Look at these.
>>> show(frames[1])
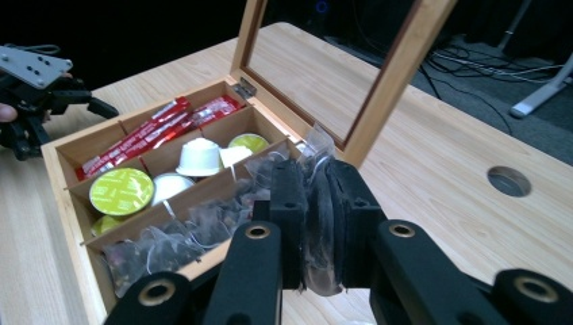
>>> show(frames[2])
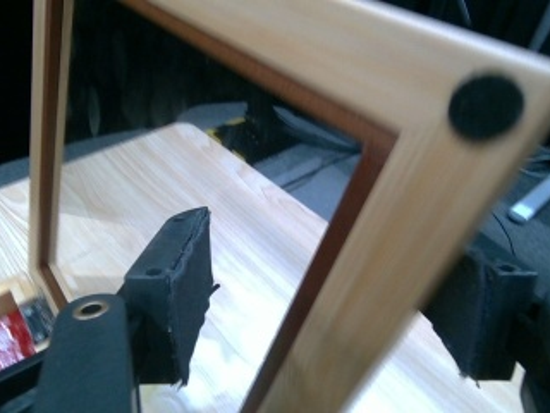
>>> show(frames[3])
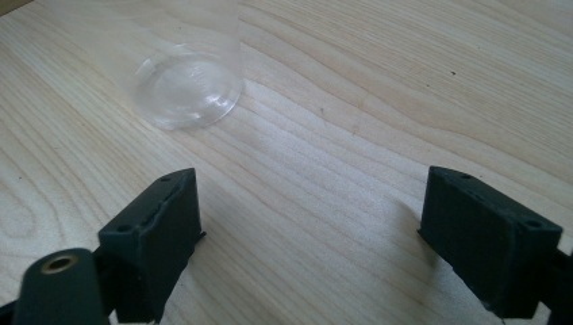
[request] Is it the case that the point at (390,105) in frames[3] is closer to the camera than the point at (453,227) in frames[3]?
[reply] No.
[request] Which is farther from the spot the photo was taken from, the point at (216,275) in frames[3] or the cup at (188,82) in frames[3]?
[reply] cup at (188,82) in frames[3]
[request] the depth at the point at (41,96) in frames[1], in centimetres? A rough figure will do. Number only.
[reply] 35
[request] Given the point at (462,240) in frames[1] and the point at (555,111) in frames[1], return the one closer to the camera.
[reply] point at (462,240) in frames[1]
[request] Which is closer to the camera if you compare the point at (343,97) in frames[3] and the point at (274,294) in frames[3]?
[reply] point at (274,294) in frames[3]
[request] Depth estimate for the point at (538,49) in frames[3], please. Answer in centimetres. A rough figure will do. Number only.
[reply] 15
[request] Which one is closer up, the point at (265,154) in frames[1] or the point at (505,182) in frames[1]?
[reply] point at (265,154) in frames[1]
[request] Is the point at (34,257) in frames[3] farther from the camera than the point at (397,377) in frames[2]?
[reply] No.
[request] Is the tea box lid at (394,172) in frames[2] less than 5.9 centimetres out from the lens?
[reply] No.
